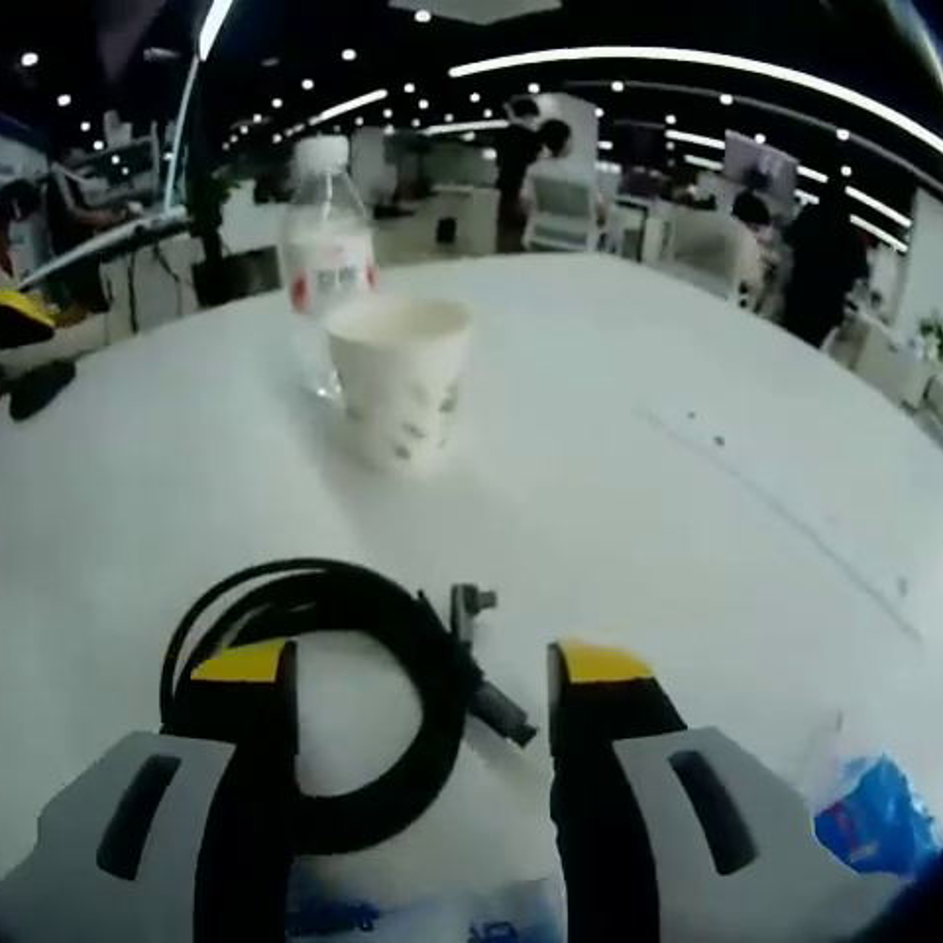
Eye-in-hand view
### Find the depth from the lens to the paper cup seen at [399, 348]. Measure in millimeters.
172 mm.

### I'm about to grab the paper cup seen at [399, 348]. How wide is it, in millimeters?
56 mm.

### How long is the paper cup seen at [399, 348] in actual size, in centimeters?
9.4 cm.

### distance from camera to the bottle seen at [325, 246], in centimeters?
21.9 cm.

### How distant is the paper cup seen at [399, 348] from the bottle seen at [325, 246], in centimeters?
10.5 cm.

